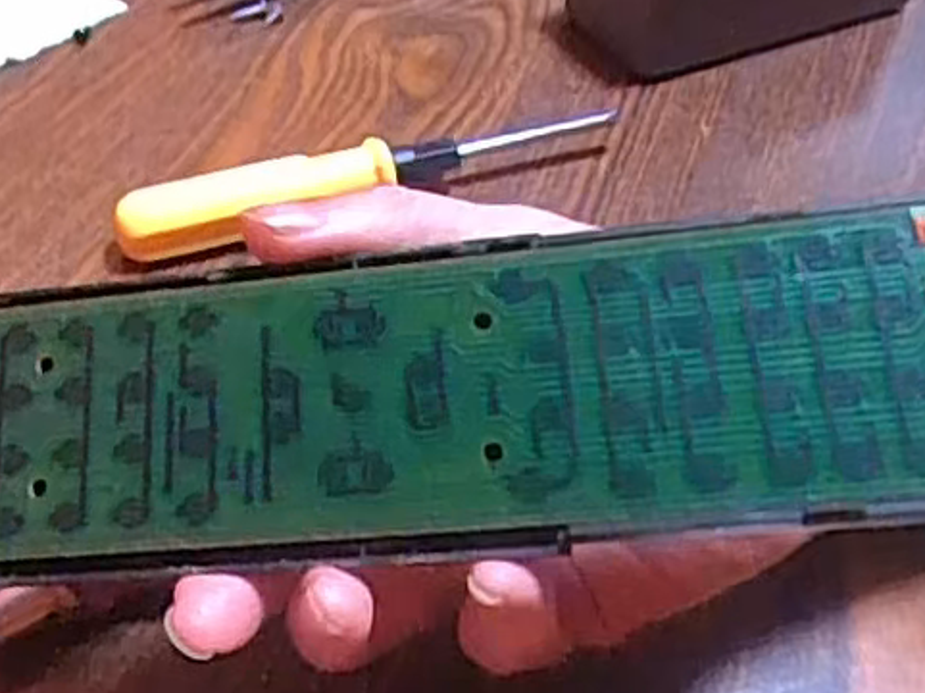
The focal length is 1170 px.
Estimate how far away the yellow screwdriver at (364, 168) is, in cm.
35.4
